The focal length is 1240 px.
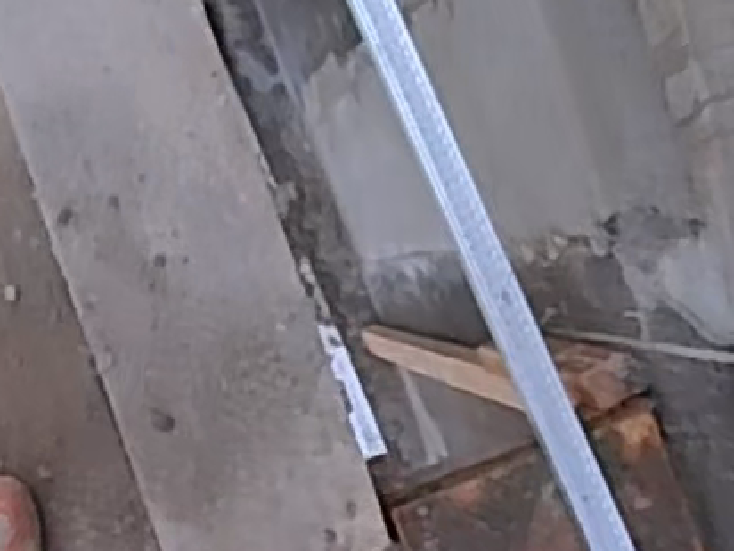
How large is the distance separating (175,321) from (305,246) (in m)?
1.769

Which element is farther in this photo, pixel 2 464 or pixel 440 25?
pixel 440 25

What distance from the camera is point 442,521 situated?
1.123 m

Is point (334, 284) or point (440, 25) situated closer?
point (440, 25)

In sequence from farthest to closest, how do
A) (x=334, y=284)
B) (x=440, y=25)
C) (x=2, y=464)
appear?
1. (x=334, y=284)
2. (x=440, y=25)
3. (x=2, y=464)

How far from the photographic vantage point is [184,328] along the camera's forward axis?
1.052 metres

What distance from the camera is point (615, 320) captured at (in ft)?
3.965

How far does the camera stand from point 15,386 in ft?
3.397

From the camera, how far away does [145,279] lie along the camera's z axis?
104.9 centimetres

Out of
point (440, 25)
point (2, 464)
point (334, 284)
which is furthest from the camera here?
point (334, 284)

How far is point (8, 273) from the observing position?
1033 millimetres

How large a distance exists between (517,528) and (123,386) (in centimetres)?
37.0

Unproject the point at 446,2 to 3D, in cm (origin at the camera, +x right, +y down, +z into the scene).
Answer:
(8.9, -30.6, 137.9)

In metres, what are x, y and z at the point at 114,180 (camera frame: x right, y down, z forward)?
(-0.212, -0.080, 1.044)

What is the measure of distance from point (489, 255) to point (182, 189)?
272 millimetres

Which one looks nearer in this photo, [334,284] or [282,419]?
[282,419]

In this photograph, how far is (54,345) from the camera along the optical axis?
1041mm

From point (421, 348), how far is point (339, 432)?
1.179m

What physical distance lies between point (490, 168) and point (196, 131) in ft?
1.478

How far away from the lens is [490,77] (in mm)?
1325

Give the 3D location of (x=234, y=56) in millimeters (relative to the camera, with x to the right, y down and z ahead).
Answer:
(-316, -521, 2926)

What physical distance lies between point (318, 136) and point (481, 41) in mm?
1377

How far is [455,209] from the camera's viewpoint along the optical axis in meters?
1.092
